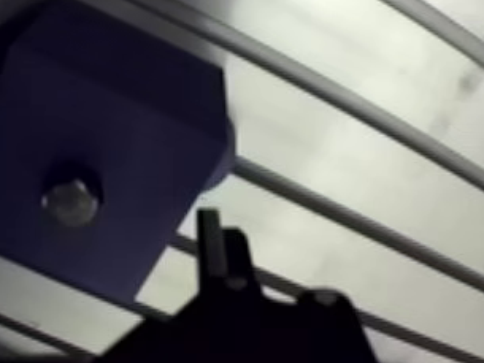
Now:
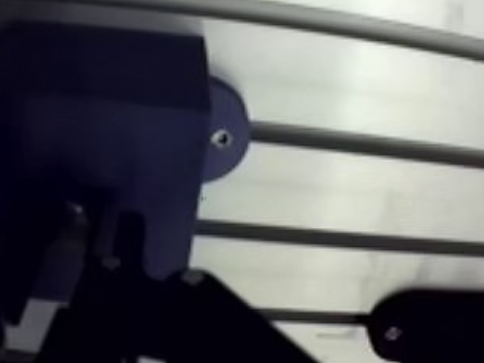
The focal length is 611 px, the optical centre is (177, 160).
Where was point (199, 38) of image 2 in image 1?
[219, 70]
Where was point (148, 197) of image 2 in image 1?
[142, 198]
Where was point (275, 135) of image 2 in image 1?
[250, 173]
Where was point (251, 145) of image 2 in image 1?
[228, 175]
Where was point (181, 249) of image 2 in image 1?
[153, 254]
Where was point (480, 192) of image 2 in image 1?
[404, 278]
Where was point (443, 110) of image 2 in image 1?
[399, 199]
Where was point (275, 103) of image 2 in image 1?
[260, 146]
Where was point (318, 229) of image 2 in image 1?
[255, 264]
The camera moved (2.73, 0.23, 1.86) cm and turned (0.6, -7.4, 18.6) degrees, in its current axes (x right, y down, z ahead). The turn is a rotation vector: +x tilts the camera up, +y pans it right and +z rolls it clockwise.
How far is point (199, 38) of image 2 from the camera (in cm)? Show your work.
In image 1: (219, 70)
Lens distortion: small
Without the rotation = (219, 70) rotated by (-0.6, 7.4, -18.6) degrees = (267, 54)
Parallax in x = 267 - 199 = 68 px
Pixels from centre = 267 - 177 = 90 px
Depth = (focal length * move right - pixels from centre * move ahead) / parallax = (611 * 2.73 - 90 * 1.86) / 68 = (1668.03 - 167.4) / 68 = 1500.63 / 68 = 22.1 cm
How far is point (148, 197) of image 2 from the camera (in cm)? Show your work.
In image 1: (142, 198)
Lens distortion: small
Without the rotation = (142, 198) rotated by (-0.6, 7.4, -18.6) degrees = (235, 201)
Parallax in x = 235 - 148 = 87 px
Pixels from centre = 235 - 177 = 58 px
Depth = (focal length * move right - pixels from centre * move ahead) / parallax = (611 * 2.73 - 58 * 1.86) / 87 = (1668.03 - 107.88) / 87 = 1560.15 / 87 = 17.9 cm
